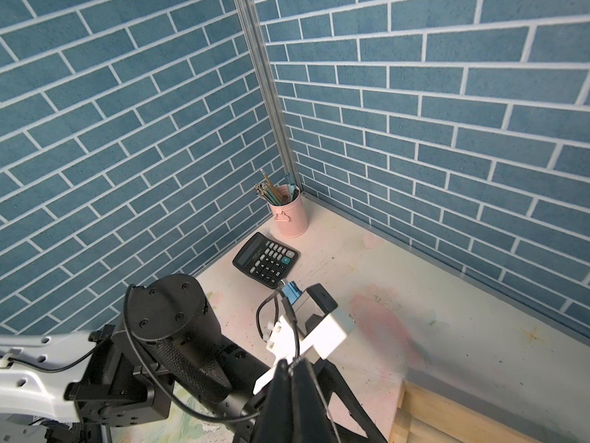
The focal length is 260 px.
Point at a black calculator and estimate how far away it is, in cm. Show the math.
Location: (265, 259)
Endpoints: (242, 247), (288, 272)
Span in the image = √((288 - 242)² + (272 - 247)²) = 52 px
Physical span ≈ 14.8 cm
Depth = focal length × physical span / span in the image = 260 × 14.8 / 52 = 74.0 cm
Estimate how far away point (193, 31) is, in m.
0.571
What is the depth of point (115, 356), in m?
0.227
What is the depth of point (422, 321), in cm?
50.9
